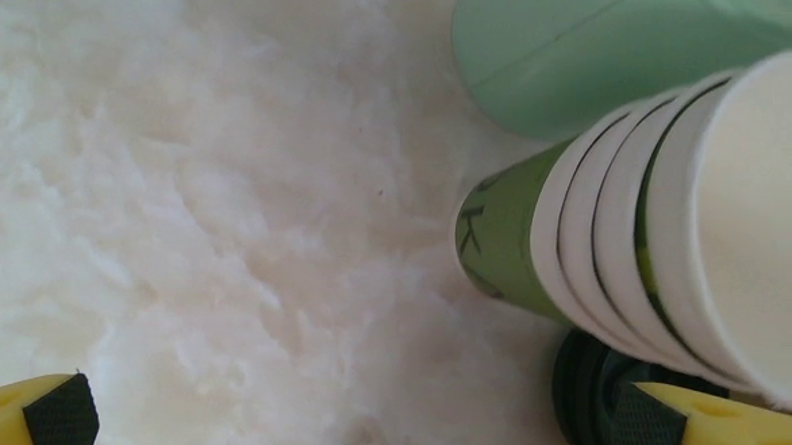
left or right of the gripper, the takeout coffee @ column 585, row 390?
Right.
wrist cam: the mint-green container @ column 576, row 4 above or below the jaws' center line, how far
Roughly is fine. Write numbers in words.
Up: six centimetres.
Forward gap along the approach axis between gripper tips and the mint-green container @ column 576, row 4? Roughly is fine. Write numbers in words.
Thirteen centimetres.
